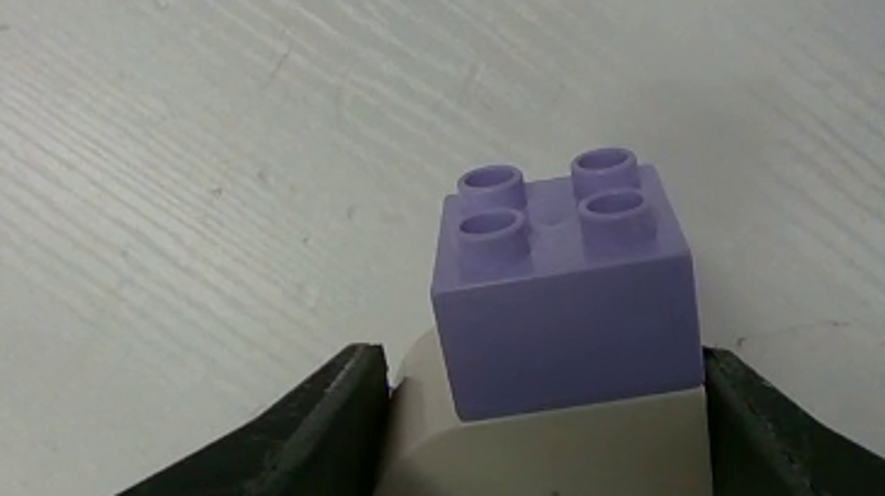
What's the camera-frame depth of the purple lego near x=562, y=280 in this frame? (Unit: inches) 4.5 inches
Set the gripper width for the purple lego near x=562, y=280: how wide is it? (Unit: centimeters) 3.1 centimeters
